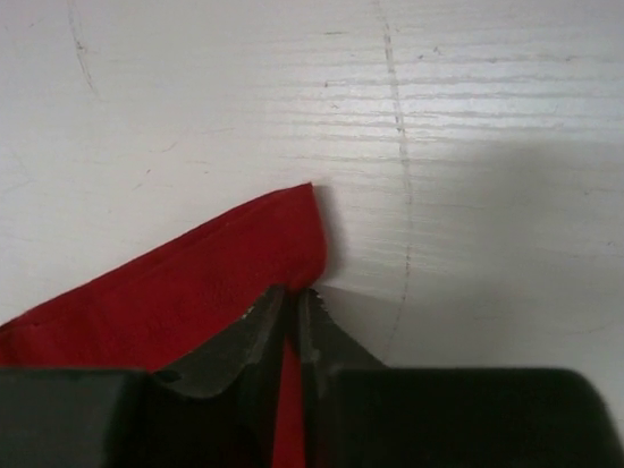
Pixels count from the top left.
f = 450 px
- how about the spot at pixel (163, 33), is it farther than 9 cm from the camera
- yes
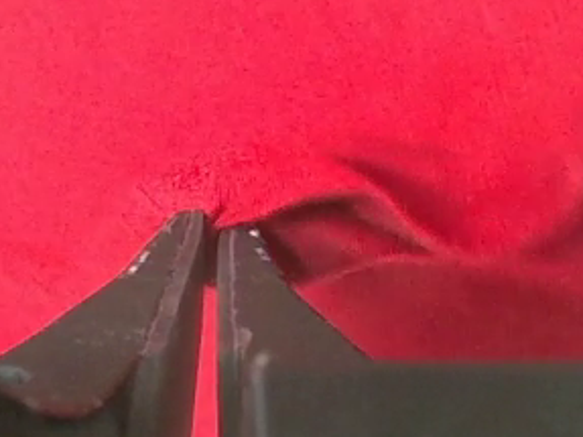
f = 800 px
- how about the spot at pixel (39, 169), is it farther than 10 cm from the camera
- yes
